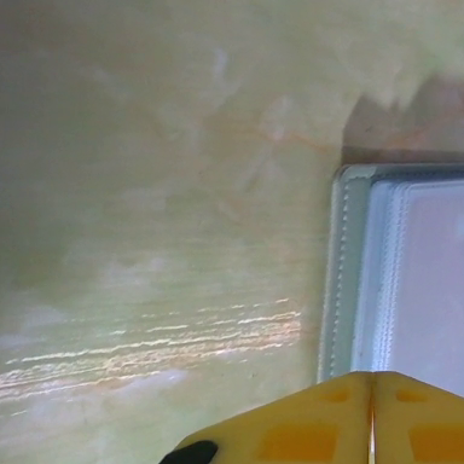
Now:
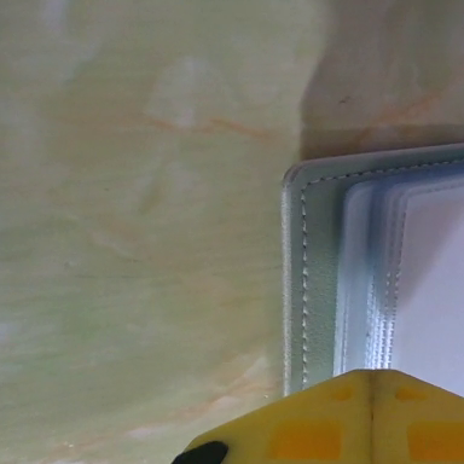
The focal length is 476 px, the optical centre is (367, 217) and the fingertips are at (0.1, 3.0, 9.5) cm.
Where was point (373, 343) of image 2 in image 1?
[383, 297]
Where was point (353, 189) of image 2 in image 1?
[375, 184]
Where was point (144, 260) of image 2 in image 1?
[244, 224]
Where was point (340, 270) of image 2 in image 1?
[364, 240]
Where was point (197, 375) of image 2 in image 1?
[265, 313]
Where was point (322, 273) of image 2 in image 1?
[353, 241]
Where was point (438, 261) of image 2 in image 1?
[426, 240]
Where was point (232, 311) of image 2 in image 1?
[290, 267]
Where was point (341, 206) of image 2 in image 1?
[368, 194]
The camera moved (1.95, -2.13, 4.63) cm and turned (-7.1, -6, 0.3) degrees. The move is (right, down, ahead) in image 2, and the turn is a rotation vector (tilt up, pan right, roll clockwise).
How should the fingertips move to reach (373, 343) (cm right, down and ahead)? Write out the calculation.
Match in image 1: (383, 297)
Lens distortion: small
With the camera's turn undone = (383, 297) rotated by (7.1, 6, -0.3) degrees = (433, 237)
Shift in y = 237 - 343 = -106 px
Pixels from centre = 237 - 217 = 20 px
Depth = (focal length · move down - pixels from centre · move ahead) / shift = (476 · (-2.13) - 20 · 4.63) / (-106) = (-1013.88 - 92.6) / (-106) = -1106.48 / (-106) = 10.4 cm
Right of the camera = (x - centre x) · depth / focal length = (373 - 367) · 10.4 / 476 = 0.1 cm
Down from the camera = (y - centre y) · depth / focal length = (343 - 217) · 10.4 / 476 = 2.8 cm
Offset = (right, down, depth) - fingertips = (0.1, 2.8, 10.4) - (0.1, 3.0, 9.5) = (0.0, -0.2, 0.9) cm
Would the fingertips close on that exact spot? maybe
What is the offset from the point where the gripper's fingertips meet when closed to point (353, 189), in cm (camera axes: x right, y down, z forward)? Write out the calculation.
Match in image 1: (375, 184)
Lens distortion: small
With the camera's turn undone = (375, 184) rotated by (7.1, 6, -0.3) degrees = (425, 123)
Shift in x = 425 - 353 = 72 px
Pixels from centre = 425 - 367 = 58 px
Depth = (focal length · move right - pixels from centre · move ahead) / shift = (476 · 1.95 - 58 · 4.63) / 72 = (928.2 - 268.54) / 72 = 659.66 / 72 = 9.2 cm
Right of the camera = (x - centre x) · depth / focal length = (353 - 367) · 9.2 / 476 = -0.3 cm
Down from the camera = (y - centre y) · depth / focal length = (189 - 217) · 9.2 / 476 = -0.5 cm
Offset = (right, down, depth) - fingertips = (-0.3, -0.5, 9.2) - (0.1, 3.0, 9.5) = (-0.4, -3.5, -0.3) cm
Would the fingertips close on that exact spot? no
